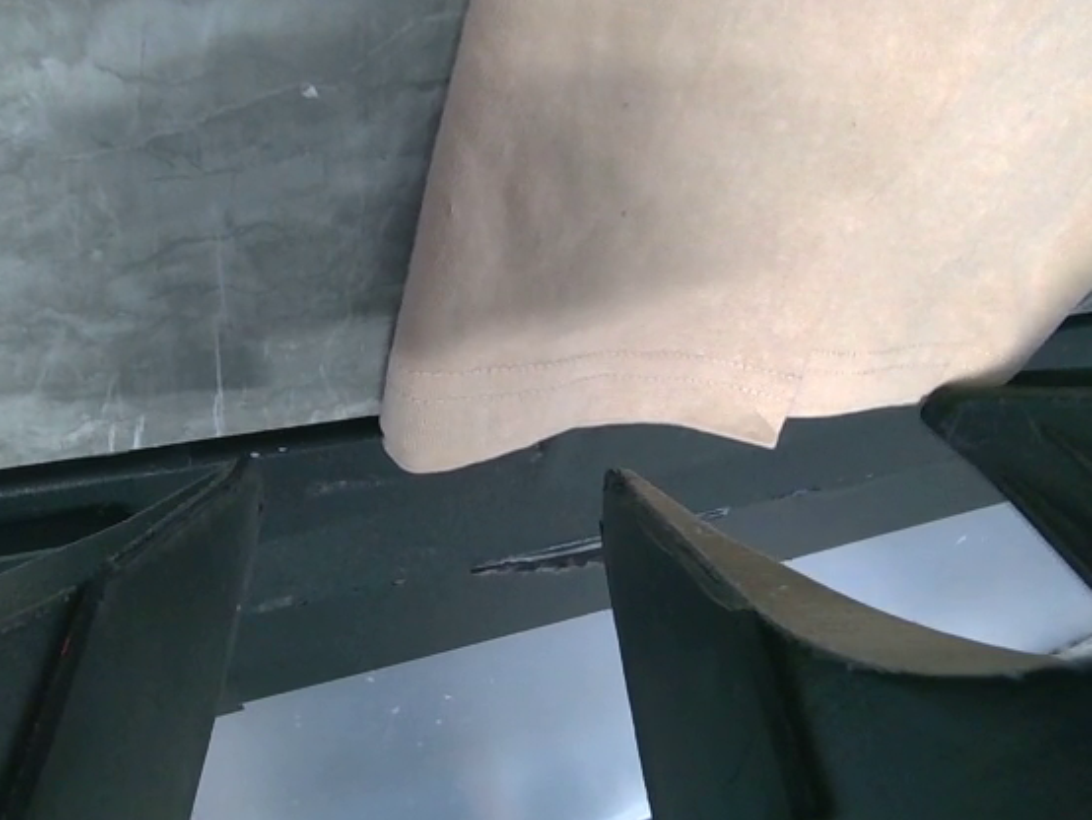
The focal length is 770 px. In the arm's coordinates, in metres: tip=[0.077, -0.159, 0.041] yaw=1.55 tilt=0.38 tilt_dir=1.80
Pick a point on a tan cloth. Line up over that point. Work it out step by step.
Tan cloth: pixel (761, 170)
Spot straight below the gripper: (382, 377)
Error right in the picture ~ 0.090 m
Error up in the picture ~ 0.032 m
Picture right, in the arm's axes = (cos(yaw), sin(yaw)) = (cos(1.55), sin(1.55)) = (0.021, 1.000)
Picture up, in the arm's axes = (-sin(yaw), cos(yaw)) = (-1.000, 0.021)
Move = error right * picture right + error up * picture up = 0.090 * (0.021, 1.000) + 0.032 * (-1.000, 0.021) = (-0.030, 0.091) m
New position = tip + move = (0.077, -0.159) + (-0.030, 0.091) = (0.047, -0.068) m
Length of the move = sqrt((-0.030)**2 + 0.091**2) = 0.096 m
Lined up already (within 0.02 m)? 0.096 >= 0.02, so no
